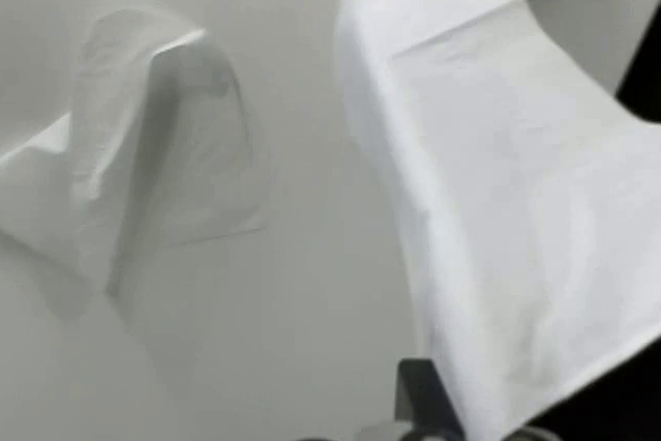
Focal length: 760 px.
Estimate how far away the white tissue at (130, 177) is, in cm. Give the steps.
Actual size ~ 17.8 cm
Endpoints: (58, 261), (229, 65)
Apparent size = sqrt((229 - 58)**2 + (261 - 65)**2) = 260 px
Distance from the camera = focal length * actual size / apparent size = 760 * 17.8 / 260 = 52.0 cm
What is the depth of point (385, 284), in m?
0.577
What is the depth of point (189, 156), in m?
0.517
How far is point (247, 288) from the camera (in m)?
0.566
